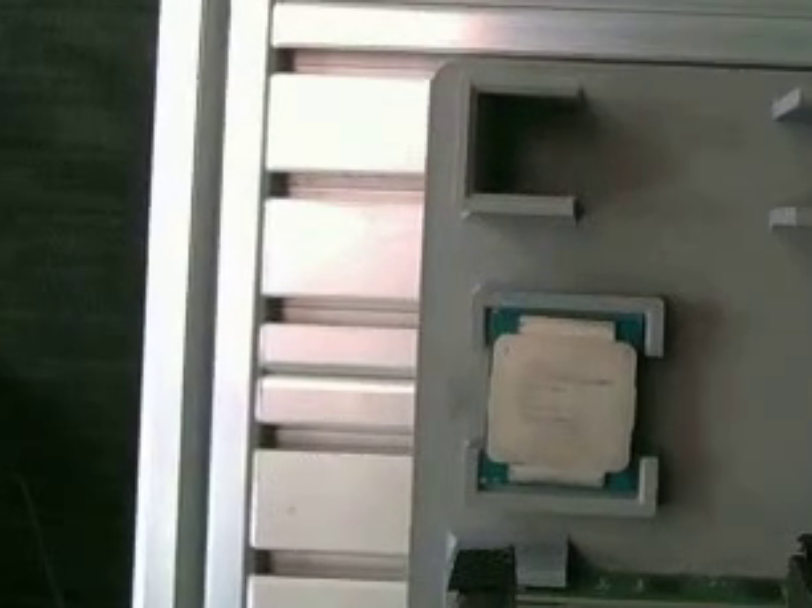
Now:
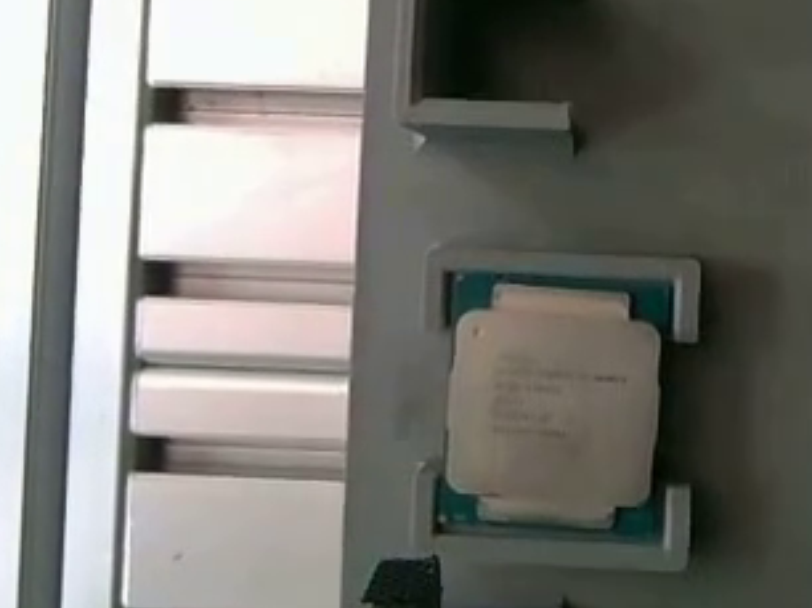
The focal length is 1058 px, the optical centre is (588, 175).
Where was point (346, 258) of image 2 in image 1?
[412, 296]
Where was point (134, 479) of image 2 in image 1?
[258, 454]
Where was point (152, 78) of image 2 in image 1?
[269, 165]
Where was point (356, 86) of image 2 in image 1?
[418, 170]
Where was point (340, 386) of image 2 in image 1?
[409, 387]
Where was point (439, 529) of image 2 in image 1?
[481, 488]
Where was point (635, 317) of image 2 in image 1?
[619, 339]
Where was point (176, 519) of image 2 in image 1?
[289, 483]
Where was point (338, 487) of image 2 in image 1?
[407, 460]
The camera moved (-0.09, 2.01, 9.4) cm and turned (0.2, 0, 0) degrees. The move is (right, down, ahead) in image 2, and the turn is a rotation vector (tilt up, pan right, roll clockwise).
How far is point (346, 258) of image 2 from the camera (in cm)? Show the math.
Same point in image 1: (412, 296)
Lens distortion: small
Corrected for the turn = (412, 296) rotated by (-0.2, 0, 0) degrees = (412, 300)
Parallax in x = 412 - 346 = 66 px
Pixels from centre = 412 - 588 = -176 px
Depth = (focal length · move right - pixels from centre · move ahead) / parallax = (1058 · (-0.09) - (-176) · 9.4) / 66 = (-95.22 - (-1654.4)) / 66 = 1559.18 / 66 = 23.6 cm
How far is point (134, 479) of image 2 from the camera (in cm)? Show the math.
Same point in image 1: (258, 454)
Lens distortion: small
Corrected for the turn = (258, 454) rotated by (-0.2, 0, 0) degrees = (258, 458)
Parallax in x = 258 - 134 = 124 px
Pixels from centre = 258 - 588 = -330 px
Depth = (focal length · move right - pixels from centre · move ahead) / parallax = (1058 · (-0.09) - (-330) · 9.4) / 124 = (-95.22 - (-3102)) / 124 = 3006.78 / 124 = 24.2 cm
